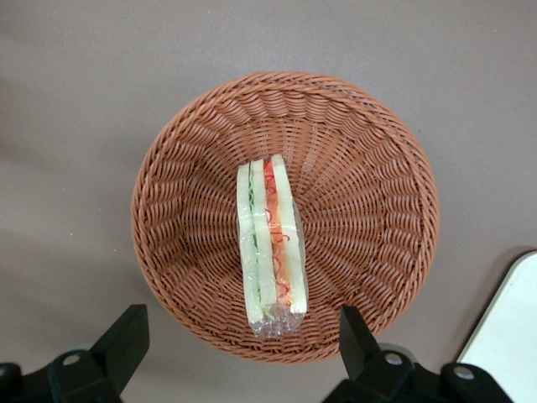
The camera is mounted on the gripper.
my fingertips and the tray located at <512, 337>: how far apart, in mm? roughly 395 mm
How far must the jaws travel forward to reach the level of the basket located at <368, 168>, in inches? roughly 7.3 in
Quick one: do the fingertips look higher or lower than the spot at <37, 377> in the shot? higher
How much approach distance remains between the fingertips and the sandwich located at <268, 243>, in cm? roughly 10.7 cm
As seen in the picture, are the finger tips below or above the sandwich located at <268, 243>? below
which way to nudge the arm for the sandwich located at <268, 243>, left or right right
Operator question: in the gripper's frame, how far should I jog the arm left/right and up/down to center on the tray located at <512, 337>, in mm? right by 306 mm, down by 143 mm
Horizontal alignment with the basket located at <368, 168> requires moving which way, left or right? right
